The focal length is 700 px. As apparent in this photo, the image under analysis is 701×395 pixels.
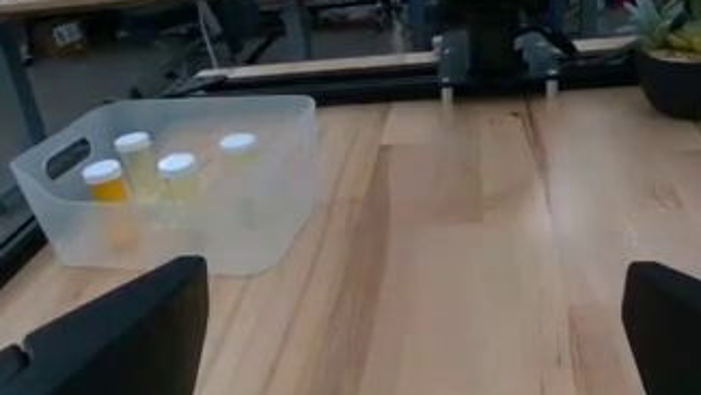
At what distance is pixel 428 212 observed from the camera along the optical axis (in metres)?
0.523

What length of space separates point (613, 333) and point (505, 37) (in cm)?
40.5

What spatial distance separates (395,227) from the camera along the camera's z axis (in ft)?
1.670

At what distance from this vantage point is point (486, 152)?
1.987 feet

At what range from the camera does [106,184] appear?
499mm

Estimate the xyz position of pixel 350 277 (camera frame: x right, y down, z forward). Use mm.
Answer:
(0, 52, 457)

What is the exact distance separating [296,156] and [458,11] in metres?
0.291

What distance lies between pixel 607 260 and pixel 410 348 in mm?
145

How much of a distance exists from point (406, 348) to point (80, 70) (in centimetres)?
425.0

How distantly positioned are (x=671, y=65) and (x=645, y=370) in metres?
0.558

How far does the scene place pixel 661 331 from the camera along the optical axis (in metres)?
0.096

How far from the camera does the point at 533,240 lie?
0.465 m

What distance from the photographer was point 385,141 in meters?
0.657

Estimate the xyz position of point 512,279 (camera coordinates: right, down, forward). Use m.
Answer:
(0.100, 0.050, 0.430)

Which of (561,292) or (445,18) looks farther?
(445,18)

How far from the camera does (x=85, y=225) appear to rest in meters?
0.499

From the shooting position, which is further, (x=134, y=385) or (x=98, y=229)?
(x=98, y=229)

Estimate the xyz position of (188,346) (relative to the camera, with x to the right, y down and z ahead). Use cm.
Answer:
(-2.2, 2.0, 9.7)

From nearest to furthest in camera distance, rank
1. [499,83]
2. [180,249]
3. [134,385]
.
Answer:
1. [134,385]
2. [180,249]
3. [499,83]

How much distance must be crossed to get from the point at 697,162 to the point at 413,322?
284 mm

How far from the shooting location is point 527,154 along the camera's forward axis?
59.0 cm

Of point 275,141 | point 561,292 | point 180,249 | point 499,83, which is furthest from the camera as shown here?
point 499,83

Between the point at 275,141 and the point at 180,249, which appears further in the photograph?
the point at 275,141
